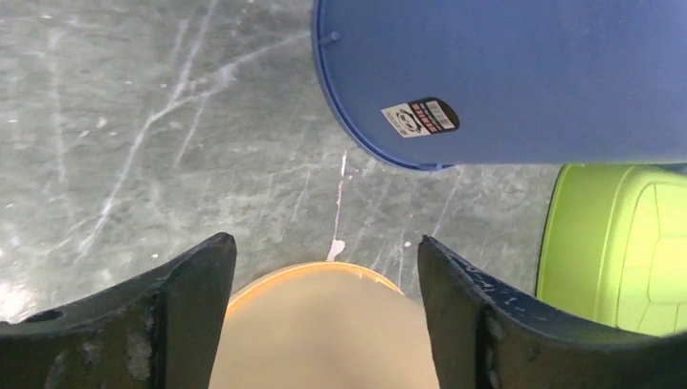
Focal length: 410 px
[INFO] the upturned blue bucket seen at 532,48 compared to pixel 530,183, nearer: the upturned blue bucket seen at 532,48
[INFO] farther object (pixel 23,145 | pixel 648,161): pixel 23,145
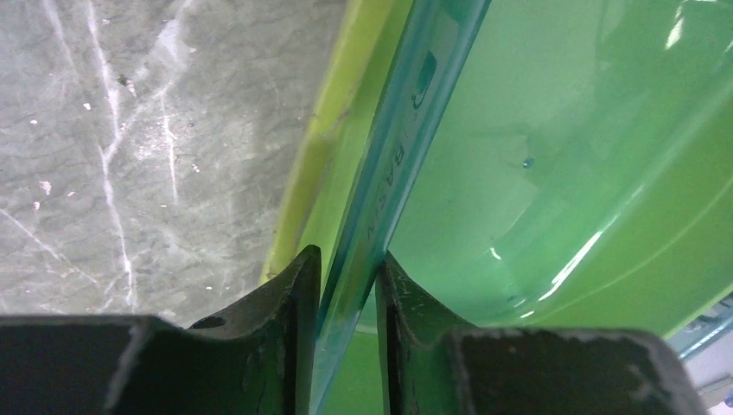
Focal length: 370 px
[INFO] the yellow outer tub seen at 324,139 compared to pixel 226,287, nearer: the yellow outer tub seen at 324,139
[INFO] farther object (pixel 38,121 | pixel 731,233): pixel 731,233
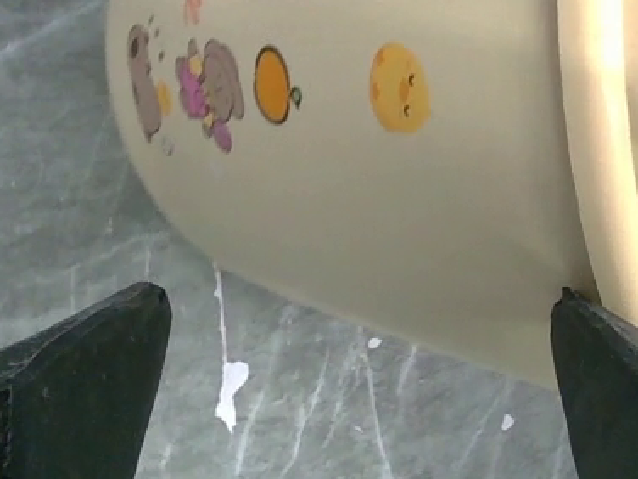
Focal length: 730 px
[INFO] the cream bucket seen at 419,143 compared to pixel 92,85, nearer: the cream bucket seen at 419,143
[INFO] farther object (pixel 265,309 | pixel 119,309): pixel 265,309
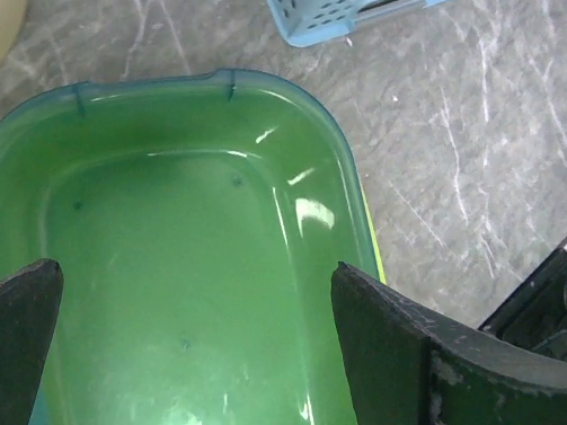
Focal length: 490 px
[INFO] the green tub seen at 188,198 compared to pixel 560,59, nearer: the green tub seen at 188,198
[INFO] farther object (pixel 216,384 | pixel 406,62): pixel 406,62
